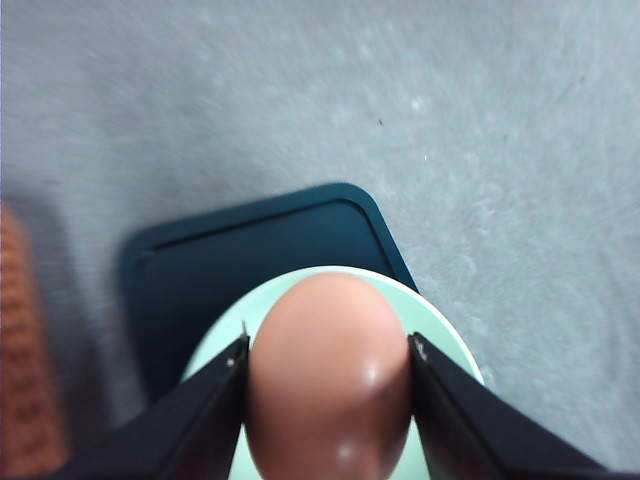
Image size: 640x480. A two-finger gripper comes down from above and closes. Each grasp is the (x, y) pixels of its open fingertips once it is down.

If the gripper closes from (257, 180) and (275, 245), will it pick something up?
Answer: Yes

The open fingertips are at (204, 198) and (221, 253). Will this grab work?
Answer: Yes

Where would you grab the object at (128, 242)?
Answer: [[239, 193], [257, 239]]

